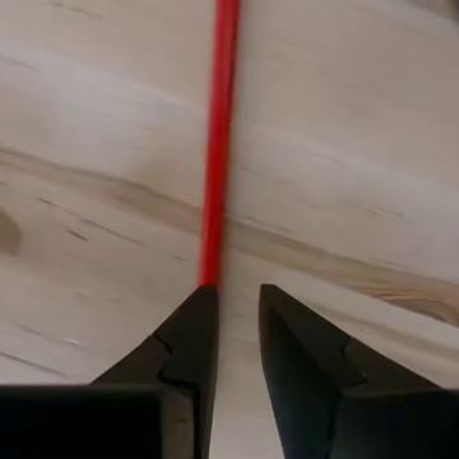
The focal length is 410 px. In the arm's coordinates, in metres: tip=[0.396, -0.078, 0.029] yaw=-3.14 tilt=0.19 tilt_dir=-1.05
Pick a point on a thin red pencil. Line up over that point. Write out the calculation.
Thin red pencil: at (211, 241)
Spot straight below the gripper: (246, 266)
Error right in the image ≈ -0.013 m
Error up in the image ≈ 0.009 m
Image right, in the arm's axes = (cos(yaw), sin(yaw)) = (cos(-3.14), sin(-3.14)) = (-1.000, -0.002)
Image up, in the arm's axes = (-sin(yaw), cos(yaw)) = (0.002, -1.000)
Move = error right × image right + error up × image up = -0.013 × (-1.000, -0.002) + 0.009 × (0.002, -1.000) = (0.013, -0.009) m
Goal = tip + move = (0.396, -0.078) + (0.013, -0.009) = (0.409, -0.087) m
Length of the move = √(0.013² + (-0.009)²) = 0.016 m
Lined up to begin with (within 0.02 m)? 0.016 < 0.02, so yes
